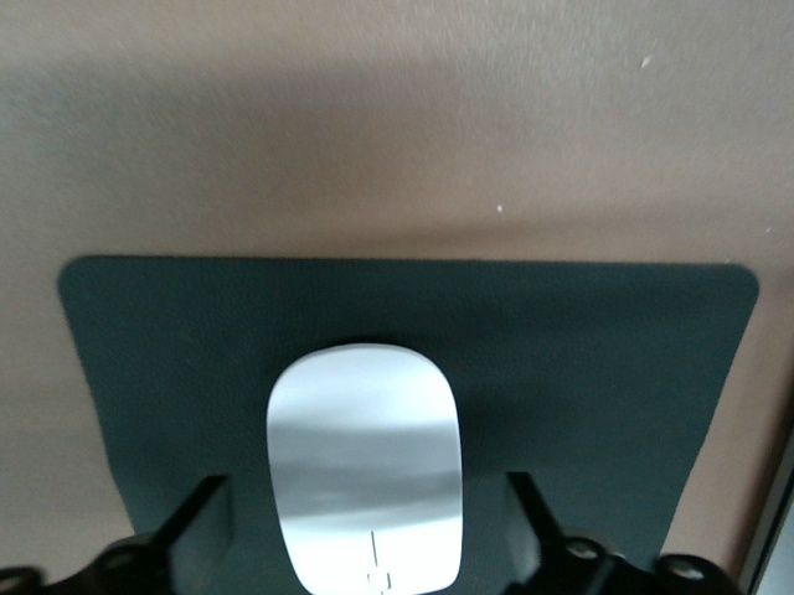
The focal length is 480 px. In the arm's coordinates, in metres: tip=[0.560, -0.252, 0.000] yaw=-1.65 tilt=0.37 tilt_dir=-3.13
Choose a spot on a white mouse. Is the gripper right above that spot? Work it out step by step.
White mouse: at (364, 466)
Going straight down, the gripper lands at: (370, 484)
Error right in the image ≈ -0.001 m
Error up in the image ≈ 0.018 m
Image right, in the arm's axes = (cos(yaw), sin(yaw)) = (cos(-1.65), sin(-1.65)) = (-0.079, -0.997)
Image up, in the arm's axes = (-sin(yaw), cos(yaw)) = (0.997, -0.079)
Move = error right · image right + error up · image up = -0.001 · (-0.079, -0.997) + 0.018 · (0.997, -0.079) = (0.018, 0.000) m
Goal = tip + move = (0.560, -0.252) + (0.018, 0.000) = (0.578, -0.252) m
Length of the move = √(0.018² + 0.000²) = 0.018 m
Lined up (within 0.02 m)? 0.018 < 0.02, so yes
